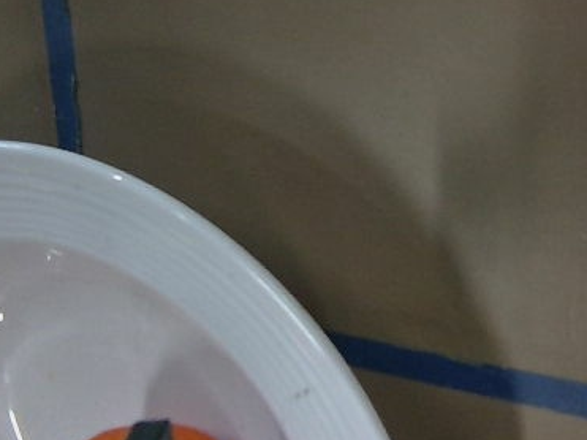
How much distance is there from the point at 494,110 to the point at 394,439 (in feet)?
0.327

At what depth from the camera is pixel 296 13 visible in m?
0.182

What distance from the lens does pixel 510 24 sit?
0.161 m

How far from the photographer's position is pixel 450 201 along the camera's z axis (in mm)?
181

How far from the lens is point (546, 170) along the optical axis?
16.9 centimetres

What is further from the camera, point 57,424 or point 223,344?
point 57,424

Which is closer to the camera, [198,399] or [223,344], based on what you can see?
[223,344]

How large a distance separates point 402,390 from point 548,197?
70 mm

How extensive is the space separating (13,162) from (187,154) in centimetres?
4.5

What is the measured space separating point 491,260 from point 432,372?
38 millimetres

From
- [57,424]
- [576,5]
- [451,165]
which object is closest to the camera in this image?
[576,5]

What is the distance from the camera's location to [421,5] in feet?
0.551

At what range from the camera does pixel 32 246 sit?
8.38 inches

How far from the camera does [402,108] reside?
17.8cm

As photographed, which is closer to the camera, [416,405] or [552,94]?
[552,94]

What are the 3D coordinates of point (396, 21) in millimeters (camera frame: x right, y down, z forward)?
(24, -47, 172)

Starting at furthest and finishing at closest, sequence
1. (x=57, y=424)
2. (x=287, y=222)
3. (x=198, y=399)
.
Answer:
(x=57, y=424) > (x=198, y=399) > (x=287, y=222)

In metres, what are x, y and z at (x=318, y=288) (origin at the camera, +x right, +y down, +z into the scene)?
(0.007, 0.019, 0.206)

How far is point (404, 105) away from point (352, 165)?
22 millimetres

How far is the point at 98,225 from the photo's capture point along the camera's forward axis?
19.3 cm

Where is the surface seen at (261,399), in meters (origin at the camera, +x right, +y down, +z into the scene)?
(-0.009, 0.050, 0.211)

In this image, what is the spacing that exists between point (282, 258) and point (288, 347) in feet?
0.116

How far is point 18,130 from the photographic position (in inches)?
9.30
